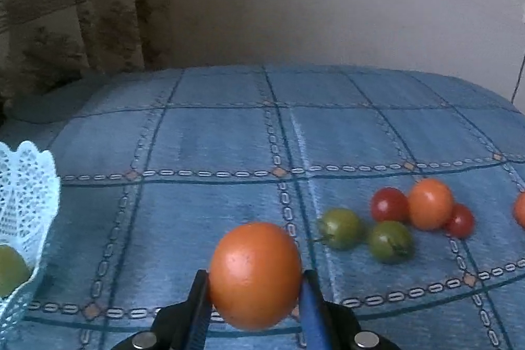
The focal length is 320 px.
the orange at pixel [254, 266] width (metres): 0.03
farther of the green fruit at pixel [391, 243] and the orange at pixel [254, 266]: green fruit
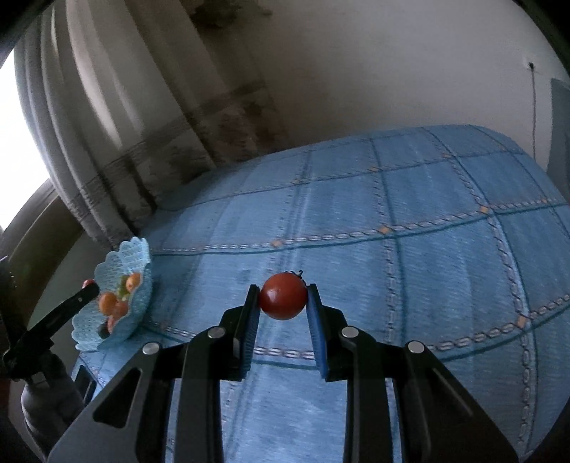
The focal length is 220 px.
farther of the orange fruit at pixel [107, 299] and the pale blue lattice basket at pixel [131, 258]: pale blue lattice basket
